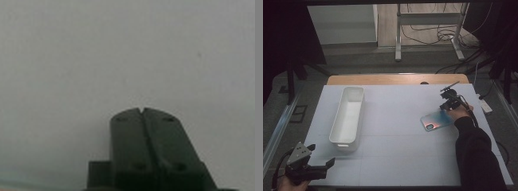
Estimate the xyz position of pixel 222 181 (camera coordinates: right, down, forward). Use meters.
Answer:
(0.028, 0.026, 0.113)

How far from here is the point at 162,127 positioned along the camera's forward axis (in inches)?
3.56

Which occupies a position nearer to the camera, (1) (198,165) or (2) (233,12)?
(1) (198,165)

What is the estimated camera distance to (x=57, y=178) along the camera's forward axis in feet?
0.361

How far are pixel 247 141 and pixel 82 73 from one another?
5.5 centimetres

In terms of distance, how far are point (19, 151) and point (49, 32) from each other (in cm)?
3.9

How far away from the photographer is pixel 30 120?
115 millimetres

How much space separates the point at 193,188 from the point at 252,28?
0.069m

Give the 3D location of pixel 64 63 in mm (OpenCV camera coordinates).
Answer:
(-20, -10, 119)

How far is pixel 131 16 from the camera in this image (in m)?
0.124

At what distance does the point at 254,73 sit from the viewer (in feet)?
0.397

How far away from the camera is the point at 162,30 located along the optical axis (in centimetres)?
12.3

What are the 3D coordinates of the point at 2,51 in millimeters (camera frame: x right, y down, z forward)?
(-40, -14, 119)

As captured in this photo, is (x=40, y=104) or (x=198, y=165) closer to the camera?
(x=198, y=165)

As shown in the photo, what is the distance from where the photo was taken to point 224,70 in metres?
0.121

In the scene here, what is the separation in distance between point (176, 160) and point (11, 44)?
0.069 m

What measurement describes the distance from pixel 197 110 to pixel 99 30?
0.040 metres

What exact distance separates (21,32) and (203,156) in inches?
2.73

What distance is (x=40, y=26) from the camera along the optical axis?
121mm

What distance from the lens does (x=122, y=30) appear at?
12.2 cm
